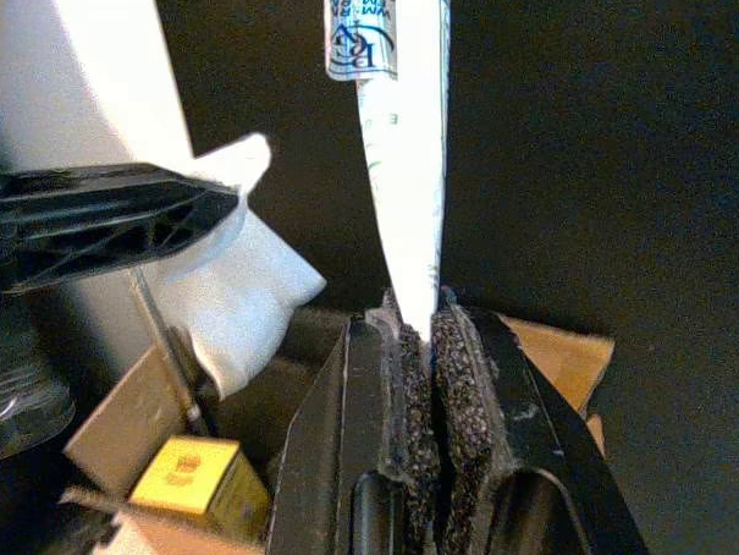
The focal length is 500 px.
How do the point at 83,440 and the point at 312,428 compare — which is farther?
the point at 83,440

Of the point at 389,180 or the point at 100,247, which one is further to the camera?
the point at 100,247

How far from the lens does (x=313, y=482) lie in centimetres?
6.2

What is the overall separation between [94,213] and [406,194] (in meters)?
0.098

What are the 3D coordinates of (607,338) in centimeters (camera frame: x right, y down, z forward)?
(20.0, 5.1, 42.2)

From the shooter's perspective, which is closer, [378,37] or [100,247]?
[378,37]

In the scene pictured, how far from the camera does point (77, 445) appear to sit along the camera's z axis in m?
0.503

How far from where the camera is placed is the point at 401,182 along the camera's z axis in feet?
0.296

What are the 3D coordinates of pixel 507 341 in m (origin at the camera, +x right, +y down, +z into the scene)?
(0.022, 0.010, 0.078)

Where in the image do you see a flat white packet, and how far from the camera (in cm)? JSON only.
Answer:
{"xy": [402, 144], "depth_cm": 9.0}

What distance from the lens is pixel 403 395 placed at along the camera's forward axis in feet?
0.233

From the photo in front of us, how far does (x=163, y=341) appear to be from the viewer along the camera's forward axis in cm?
57.1

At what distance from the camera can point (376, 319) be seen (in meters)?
0.085

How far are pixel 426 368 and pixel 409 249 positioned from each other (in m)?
0.021

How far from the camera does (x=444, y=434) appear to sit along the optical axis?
7.5 cm

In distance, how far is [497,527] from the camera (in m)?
0.063

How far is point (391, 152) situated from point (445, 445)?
0.051 metres

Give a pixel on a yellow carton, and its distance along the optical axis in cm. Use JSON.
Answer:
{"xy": [210, 483], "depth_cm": 52.2}

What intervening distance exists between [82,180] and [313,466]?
0.400 feet
